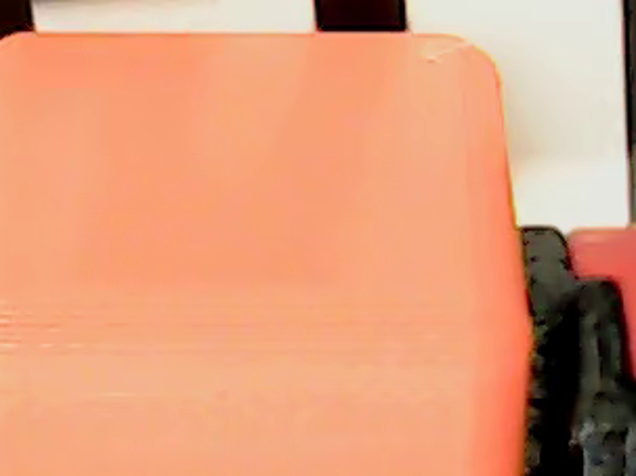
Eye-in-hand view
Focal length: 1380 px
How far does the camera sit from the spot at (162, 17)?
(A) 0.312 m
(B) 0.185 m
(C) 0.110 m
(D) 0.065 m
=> D
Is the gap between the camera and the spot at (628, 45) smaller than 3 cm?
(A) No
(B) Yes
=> A
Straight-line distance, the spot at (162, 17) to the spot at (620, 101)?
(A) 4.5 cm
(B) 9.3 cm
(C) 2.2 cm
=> C
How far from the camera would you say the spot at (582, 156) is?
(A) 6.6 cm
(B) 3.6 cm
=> A
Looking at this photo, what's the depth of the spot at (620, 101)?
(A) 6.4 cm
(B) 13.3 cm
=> A
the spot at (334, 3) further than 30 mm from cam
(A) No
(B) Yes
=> B
